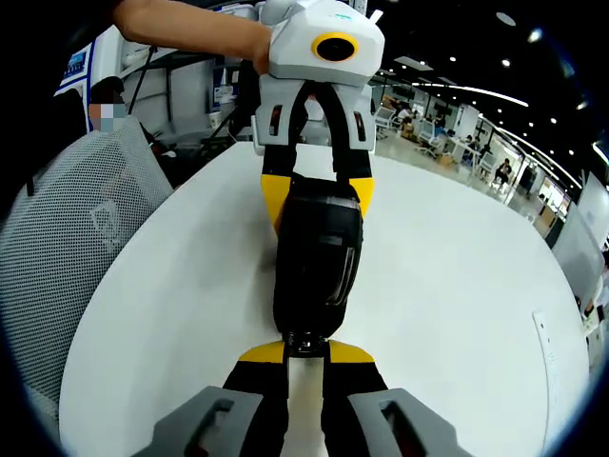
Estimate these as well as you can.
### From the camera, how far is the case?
10.3 centimetres

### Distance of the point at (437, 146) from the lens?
347.1 centimetres

